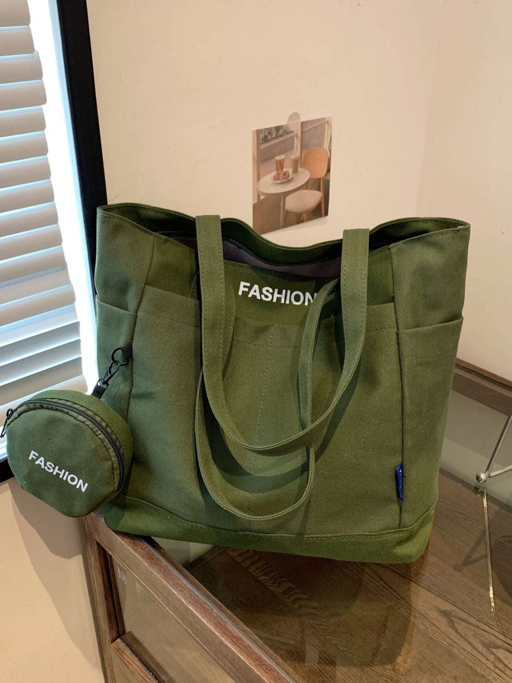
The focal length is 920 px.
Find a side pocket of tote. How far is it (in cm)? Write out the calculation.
Location: (424, 410)
Edges: (412, 523), (433, 326)
Size in pixels = sqrt((433 - 412)^2 + (523 - 326)^2) = 198 px
True size ≈ 20.2 cm
Depth = focal length * true size / size in pixels = 920 * 20.2 / 198 = 93.9 cm
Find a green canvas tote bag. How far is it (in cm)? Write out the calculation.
Location: (281, 381)
Edges: (98, 296), (439, 452)
Size in pixels = sqrt((439 - 98)^2 + (452 - 296)^2) = 375 px
True size ≈ 38.0 cm
Depth = focal length * true size / size in pixels = 920 * 38.0 / 375 = 93.2 cm
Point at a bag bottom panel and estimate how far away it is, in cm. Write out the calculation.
Location: (275, 543)
Edges: (106, 519), (425, 546)
Size in pixels = sqrt((425 - 106)^2 + (546 - 519)^2) = 320 px
True size ≈ 33.0 cm
Depth = focal length * true size / size in pixels = 920 * 33.0 / 320 = 94.9 cm
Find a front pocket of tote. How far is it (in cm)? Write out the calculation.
Location: (169, 408)
Edges: (159, 289), (177, 515)
Size in pixels = sqrt((177 - 159)^2 + (515 - 289)^2) = 227 px
True size ≈ 22.8 cm
Depth = focal length * true size / size in pixels = 920 * 22.8 / 227 = 92.4 cm
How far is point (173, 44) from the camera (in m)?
0.972
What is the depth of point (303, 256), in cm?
95.9
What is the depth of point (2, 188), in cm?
91.1
